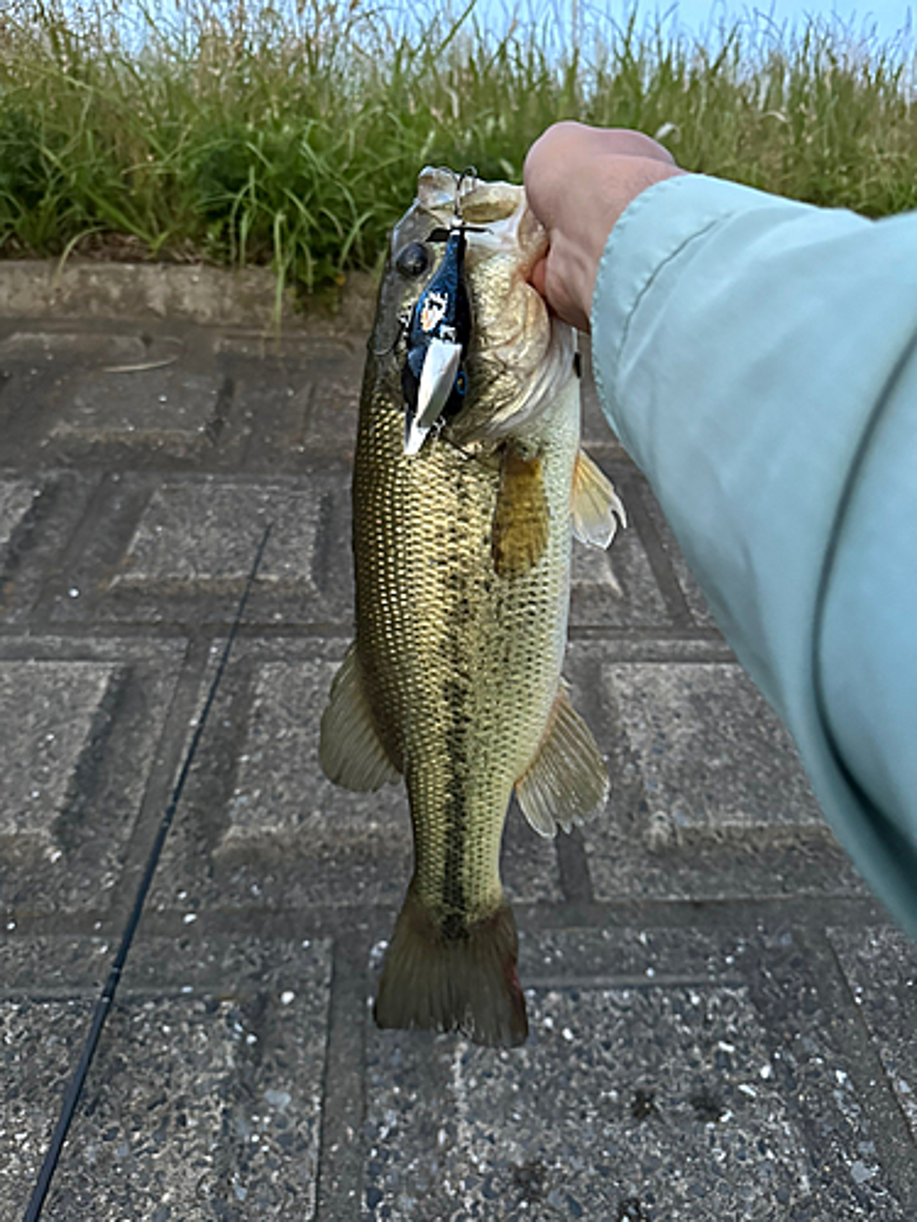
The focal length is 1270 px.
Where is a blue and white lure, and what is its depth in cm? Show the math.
Location: (438, 338)
Edges: (416, 453), (465, 172)
Size in pixels = √((465 - 416)² + (453 - 172)²) = 285 px
Physical size ≈ 12.0 cm
Depth = focal length · physical size / size in pixels = 1270 · 12.0 / 285 = 53.5 cm
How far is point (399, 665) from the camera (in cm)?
61.1
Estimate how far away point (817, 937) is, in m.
0.755
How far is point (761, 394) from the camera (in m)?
0.394
